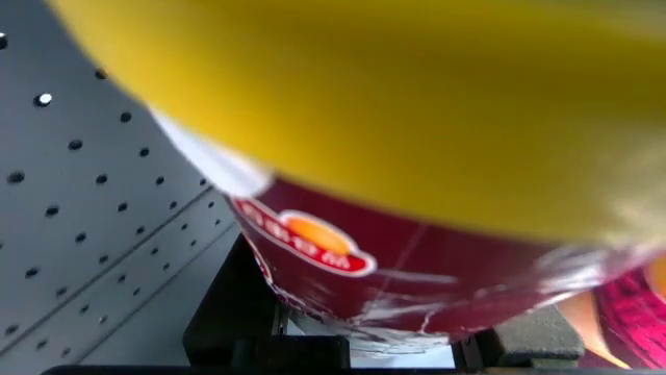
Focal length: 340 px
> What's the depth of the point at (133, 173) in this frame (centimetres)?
19.0 cm
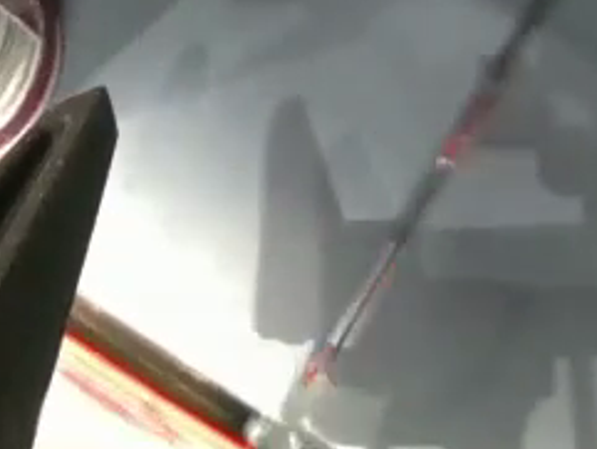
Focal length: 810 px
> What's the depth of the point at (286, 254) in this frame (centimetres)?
20.4 cm
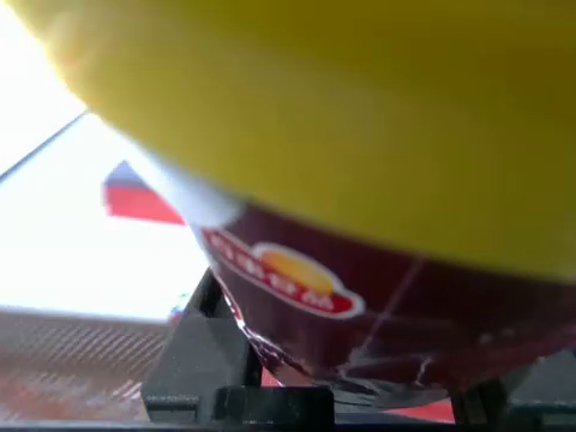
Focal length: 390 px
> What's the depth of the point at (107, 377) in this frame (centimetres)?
44.6 cm
